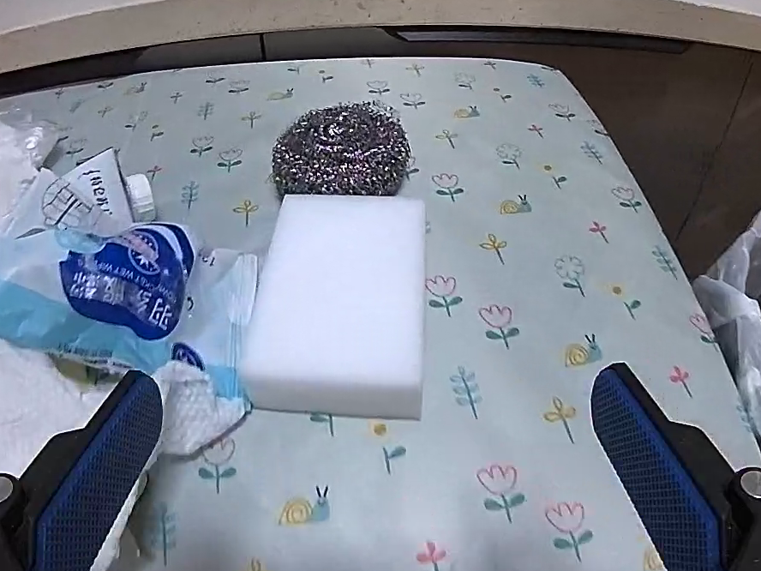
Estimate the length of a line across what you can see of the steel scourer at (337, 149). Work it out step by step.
Actual size ~ 7.8 cm
Edges: (271, 150), (411, 148)
Size in pixels = sqrt((411 - 271)**2 + (150 - 148)**2) = 140 px
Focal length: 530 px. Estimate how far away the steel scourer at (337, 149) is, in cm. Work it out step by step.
Depth = focal length * actual size / size in pixels = 530 * 7.8 / 140 = 29.5 cm
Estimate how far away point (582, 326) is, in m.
0.23
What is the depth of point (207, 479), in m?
0.18
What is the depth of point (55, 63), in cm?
40.9
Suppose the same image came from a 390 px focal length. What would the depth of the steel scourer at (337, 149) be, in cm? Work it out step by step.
Depth = focal length * actual size / size in pixels = 390 * 7.8 / 140 = 21.7 cm
